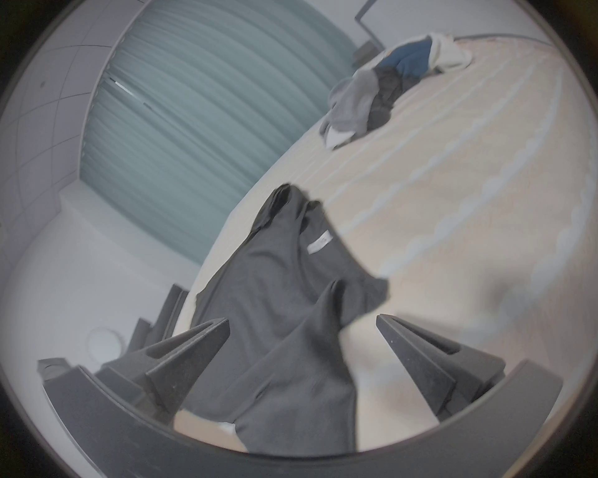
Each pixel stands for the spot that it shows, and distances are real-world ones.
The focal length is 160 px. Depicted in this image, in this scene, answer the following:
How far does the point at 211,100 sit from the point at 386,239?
1.721 m

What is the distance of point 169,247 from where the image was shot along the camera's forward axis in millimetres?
2044

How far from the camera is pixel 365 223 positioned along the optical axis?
0.174 metres

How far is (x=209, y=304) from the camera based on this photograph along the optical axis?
41.2 centimetres

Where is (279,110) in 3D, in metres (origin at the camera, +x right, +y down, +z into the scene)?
(-0.167, -1.112, 1.162)

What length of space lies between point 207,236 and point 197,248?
0.343 m

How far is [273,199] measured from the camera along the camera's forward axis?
0.371 meters

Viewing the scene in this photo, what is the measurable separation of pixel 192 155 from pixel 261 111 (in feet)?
2.704

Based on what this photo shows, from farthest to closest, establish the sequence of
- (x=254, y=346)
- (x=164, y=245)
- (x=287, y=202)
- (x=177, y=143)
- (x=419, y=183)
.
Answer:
(x=164, y=245) → (x=177, y=143) → (x=287, y=202) → (x=254, y=346) → (x=419, y=183)

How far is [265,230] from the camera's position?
0.381 metres

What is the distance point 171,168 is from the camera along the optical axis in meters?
1.387

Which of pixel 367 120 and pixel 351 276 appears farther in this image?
pixel 367 120

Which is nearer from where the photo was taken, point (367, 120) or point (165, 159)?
point (367, 120)

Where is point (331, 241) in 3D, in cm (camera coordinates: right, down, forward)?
(4.1, 0.2, 19.6)

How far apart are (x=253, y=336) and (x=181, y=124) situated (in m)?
1.858

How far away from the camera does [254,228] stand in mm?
413

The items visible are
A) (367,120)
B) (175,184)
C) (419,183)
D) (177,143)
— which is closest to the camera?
(419,183)

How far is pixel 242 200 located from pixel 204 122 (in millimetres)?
846

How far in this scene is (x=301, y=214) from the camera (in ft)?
0.873

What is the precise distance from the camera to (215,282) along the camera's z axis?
0.465 m

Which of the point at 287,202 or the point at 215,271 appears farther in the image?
the point at 215,271

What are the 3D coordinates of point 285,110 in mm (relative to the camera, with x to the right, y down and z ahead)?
(-116, -1117, 1162)

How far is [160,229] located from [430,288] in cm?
267.5
